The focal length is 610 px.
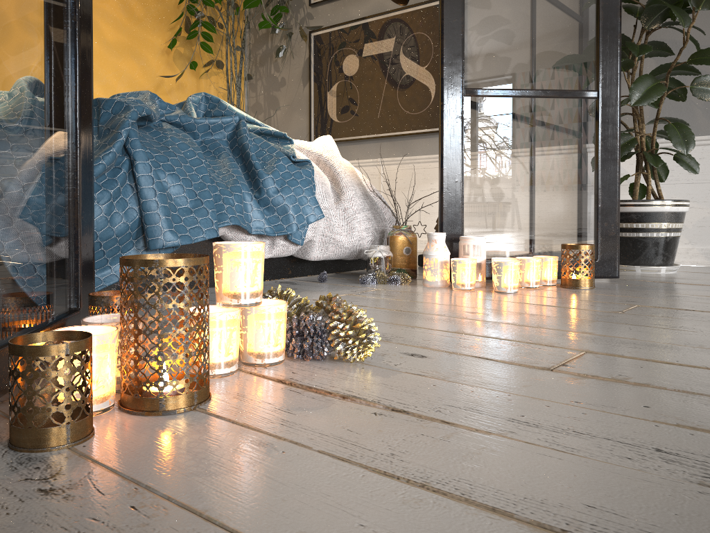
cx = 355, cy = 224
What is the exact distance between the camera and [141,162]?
1.63 meters

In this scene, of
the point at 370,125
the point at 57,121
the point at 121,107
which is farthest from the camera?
the point at 370,125

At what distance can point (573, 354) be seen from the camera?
1052 millimetres

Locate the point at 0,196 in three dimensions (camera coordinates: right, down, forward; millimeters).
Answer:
(-454, -36, 785)

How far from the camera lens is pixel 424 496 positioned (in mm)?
528

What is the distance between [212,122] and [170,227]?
21.9 inches

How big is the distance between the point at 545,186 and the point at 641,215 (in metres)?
0.56

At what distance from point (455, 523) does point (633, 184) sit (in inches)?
101

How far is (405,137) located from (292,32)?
1.32 m

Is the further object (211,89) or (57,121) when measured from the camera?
(211,89)

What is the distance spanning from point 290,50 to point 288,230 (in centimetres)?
288

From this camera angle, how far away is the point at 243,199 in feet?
6.27

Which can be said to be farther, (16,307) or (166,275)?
(166,275)

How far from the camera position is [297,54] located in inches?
177

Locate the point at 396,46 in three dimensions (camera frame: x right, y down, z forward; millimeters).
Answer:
(267, -1133, 3900)

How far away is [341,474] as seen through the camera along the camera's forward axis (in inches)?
22.5

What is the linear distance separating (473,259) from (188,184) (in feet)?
2.90

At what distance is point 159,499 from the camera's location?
52 centimetres

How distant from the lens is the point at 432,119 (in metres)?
3.74

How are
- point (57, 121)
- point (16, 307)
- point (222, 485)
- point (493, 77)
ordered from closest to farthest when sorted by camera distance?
point (222, 485)
point (16, 307)
point (57, 121)
point (493, 77)

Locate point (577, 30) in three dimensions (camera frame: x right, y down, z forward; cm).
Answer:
(78, -68, 215)

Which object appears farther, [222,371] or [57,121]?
[57,121]

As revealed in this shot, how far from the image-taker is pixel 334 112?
4.24 m
